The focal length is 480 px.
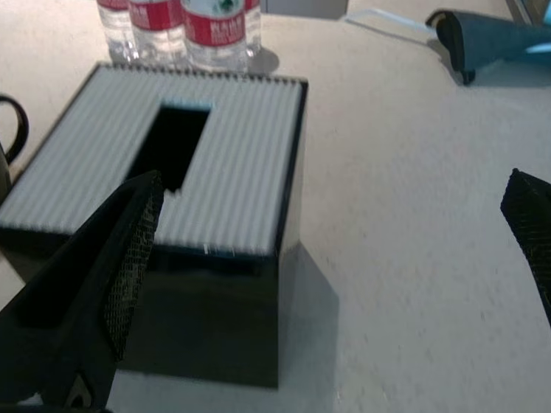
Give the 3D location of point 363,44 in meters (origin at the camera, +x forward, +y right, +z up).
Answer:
(0.589, 0.110, 0.203)

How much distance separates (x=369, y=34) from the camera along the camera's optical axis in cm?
60.6

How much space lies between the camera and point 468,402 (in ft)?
0.99

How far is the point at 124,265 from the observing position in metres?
0.10

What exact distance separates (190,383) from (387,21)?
0.53 metres

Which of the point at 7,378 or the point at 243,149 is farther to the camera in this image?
the point at 243,149

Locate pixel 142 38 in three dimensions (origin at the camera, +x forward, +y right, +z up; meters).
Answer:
(0.513, -0.142, 0.180)

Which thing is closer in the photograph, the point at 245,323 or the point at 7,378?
the point at 7,378

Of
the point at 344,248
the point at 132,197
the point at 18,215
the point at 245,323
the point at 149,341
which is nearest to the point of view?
the point at 132,197

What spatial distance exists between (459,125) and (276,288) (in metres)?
0.35

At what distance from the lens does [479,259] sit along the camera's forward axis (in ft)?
1.24

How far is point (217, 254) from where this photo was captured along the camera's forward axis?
0.20 metres

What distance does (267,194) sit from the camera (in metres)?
0.22

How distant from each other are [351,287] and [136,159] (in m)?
0.20

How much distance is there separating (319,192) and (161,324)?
0.708 feet

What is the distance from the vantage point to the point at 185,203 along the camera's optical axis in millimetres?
216

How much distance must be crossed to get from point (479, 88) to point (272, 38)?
259 millimetres

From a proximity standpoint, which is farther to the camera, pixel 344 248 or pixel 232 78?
pixel 344 248

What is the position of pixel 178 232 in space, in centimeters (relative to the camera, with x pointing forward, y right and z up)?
(20.6, -4.2, -1.1)

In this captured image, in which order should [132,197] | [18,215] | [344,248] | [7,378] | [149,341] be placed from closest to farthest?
1. [7,378]
2. [132,197]
3. [18,215]
4. [149,341]
5. [344,248]

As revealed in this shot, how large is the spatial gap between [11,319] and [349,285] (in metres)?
0.31

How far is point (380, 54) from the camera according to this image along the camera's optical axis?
573mm

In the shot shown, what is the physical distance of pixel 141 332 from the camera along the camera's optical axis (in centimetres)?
27.1
